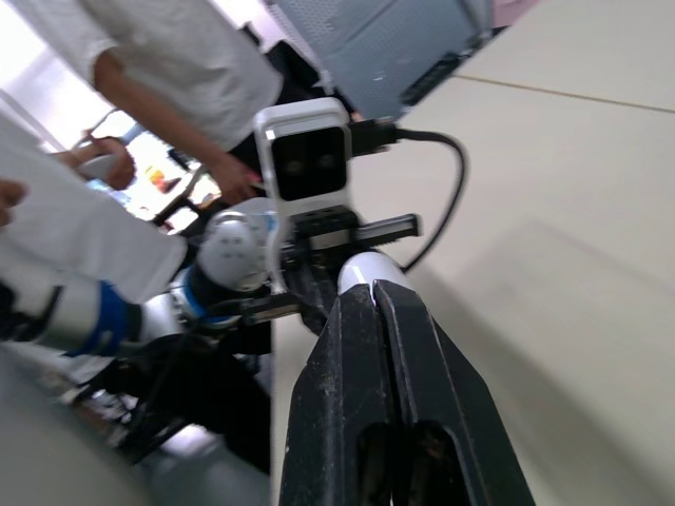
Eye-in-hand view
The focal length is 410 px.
Prompt: Given the person seen at (174, 63) and the point at (406, 233), return the one farther from the camera.
Response: person seen at (174, 63)

Prompt: Given the point at (377, 231) and the point at (199, 93), return the one farther from the camera.
Response: point at (199, 93)

Prompt: Given the point at (538, 392) and the point at (174, 327), return the one farther from the camera.
Response: point at (174, 327)

Prompt: Given the point at (503, 319) and the point at (309, 246), return the one farther from the camera.
Response: point at (503, 319)

Prompt: Taking depth into account, what's the distance between the person seen at (174, 63) and the point at (538, 392)? Answer in millimetres. Roughly is fine.
Response: 968

Prompt: Next, the distance between the point at (377, 231) and the point at (174, 327). Answer in millimetres. Roughly is fine.
Response: 227

Prompt: Distance, the point at (309, 246) to the point at (503, 319)? Answer in millimetres. Roughly is fine.
Response: 147

